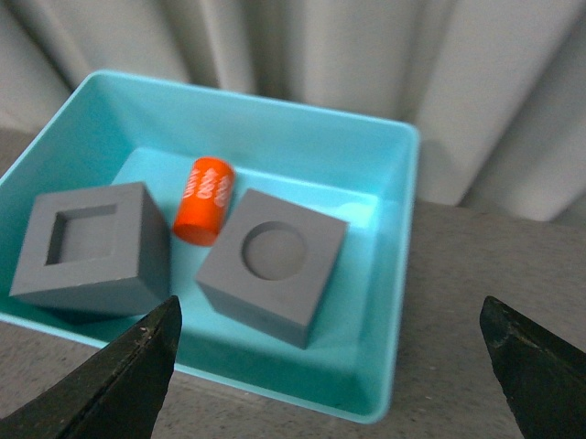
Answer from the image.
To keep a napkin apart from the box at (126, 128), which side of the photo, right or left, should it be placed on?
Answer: Right.
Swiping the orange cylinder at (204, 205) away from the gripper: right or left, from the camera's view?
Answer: Left.
